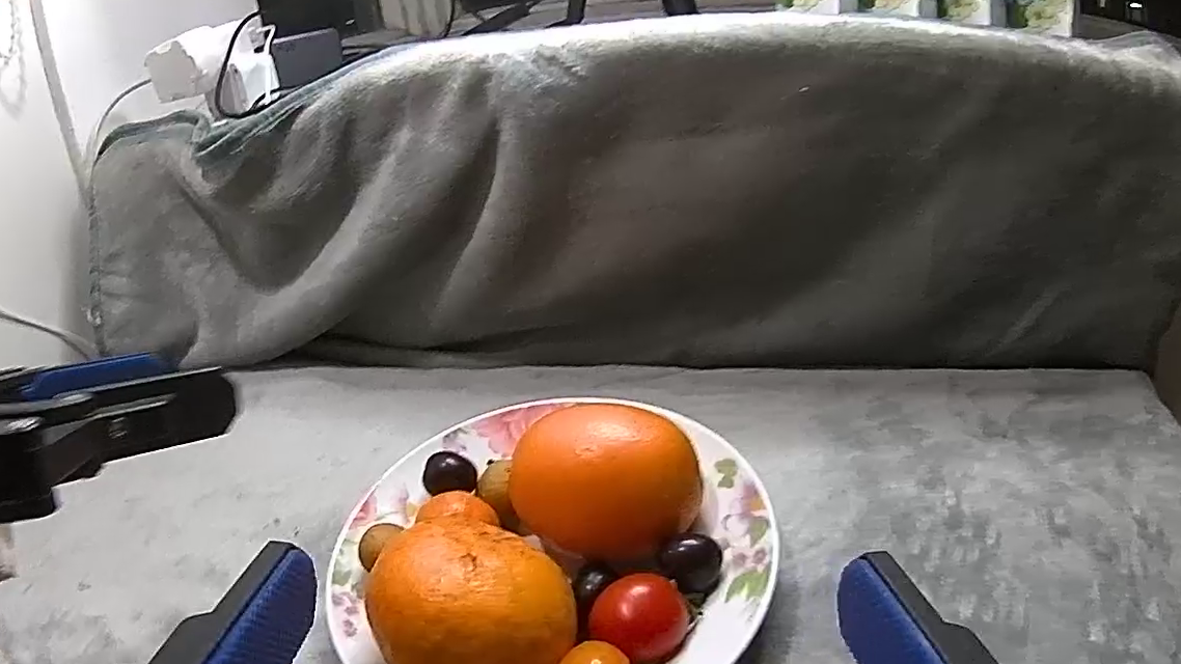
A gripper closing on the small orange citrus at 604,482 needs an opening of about 2.9 in.
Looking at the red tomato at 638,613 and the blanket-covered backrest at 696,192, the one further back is the blanket-covered backrest.
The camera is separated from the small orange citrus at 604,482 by 9.0 in.
